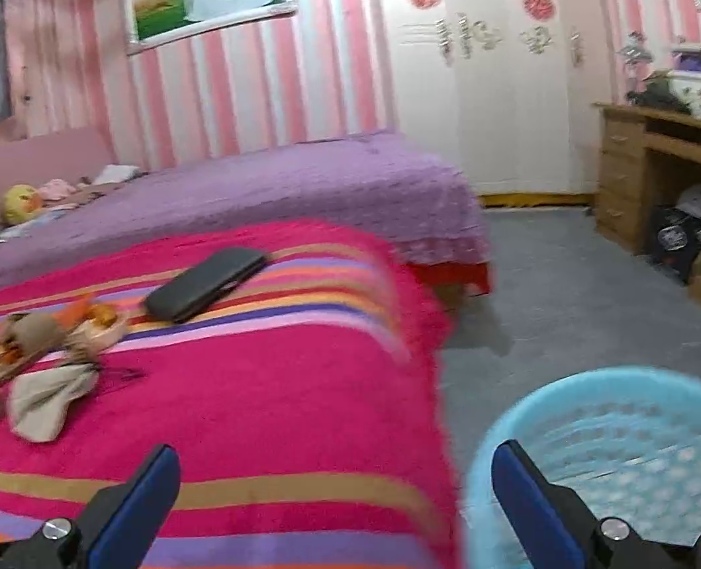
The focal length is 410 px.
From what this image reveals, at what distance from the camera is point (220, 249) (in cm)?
53.0

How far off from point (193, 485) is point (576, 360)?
3.703 feet

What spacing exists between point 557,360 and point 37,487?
1191mm

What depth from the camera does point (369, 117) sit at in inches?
112.12

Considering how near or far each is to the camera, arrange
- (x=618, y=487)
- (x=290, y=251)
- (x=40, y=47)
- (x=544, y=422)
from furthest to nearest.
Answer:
(x=40, y=47)
(x=290, y=251)
(x=618, y=487)
(x=544, y=422)

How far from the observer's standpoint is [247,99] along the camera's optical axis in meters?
2.756

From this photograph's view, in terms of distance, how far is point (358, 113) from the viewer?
2.833 metres

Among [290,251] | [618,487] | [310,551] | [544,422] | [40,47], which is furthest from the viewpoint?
[40,47]

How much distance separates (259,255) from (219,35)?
9.459ft

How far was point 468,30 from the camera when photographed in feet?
6.755

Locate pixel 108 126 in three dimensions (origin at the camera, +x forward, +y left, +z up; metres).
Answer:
(2.723, 1.925, 1.342)

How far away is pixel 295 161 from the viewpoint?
5.388 ft

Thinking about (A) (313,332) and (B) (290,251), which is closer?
(A) (313,332)

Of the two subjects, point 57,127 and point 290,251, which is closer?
point 290,251

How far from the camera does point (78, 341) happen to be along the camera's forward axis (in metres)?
0.308

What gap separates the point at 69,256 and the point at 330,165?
3.098 ft

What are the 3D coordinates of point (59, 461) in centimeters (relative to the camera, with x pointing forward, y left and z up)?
(21.4, 20.6, -12.0)

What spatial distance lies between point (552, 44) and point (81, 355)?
2.853m

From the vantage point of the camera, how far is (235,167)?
1.783 m

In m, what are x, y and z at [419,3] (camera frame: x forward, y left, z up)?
(1.994, -0.422, 1.690)

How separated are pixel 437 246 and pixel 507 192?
1.620 meters

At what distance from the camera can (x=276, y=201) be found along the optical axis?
109.7 centimetres

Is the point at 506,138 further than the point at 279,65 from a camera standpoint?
No
